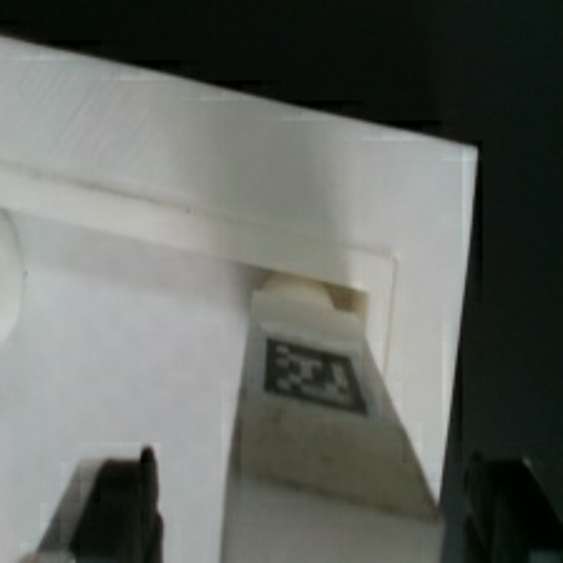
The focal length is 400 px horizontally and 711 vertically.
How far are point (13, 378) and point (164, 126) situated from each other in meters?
0.087

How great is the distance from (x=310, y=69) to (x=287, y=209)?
0.037m

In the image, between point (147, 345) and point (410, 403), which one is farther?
point (147, 345)

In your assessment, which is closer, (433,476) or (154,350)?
(433,476)

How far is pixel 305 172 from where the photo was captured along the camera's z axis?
0.371 ft

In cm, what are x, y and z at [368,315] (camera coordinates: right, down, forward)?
(2.4, 0.6, 11.8)

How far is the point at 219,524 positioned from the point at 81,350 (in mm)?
63

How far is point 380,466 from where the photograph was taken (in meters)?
0.064

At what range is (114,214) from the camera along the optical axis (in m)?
0.115

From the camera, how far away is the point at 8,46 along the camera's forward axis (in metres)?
0.109

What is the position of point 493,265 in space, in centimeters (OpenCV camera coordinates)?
(7.5, -0.2, 14.4)

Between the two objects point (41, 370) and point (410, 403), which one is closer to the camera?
point (410, 403)

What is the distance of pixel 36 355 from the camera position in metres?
0.146

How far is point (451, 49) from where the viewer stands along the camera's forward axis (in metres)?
0.136

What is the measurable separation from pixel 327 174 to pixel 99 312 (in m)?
0.088

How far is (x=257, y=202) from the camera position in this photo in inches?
4.49

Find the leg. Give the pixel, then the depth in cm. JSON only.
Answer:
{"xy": [317, 403], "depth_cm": 7.4}

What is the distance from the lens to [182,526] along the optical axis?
152 millimetres
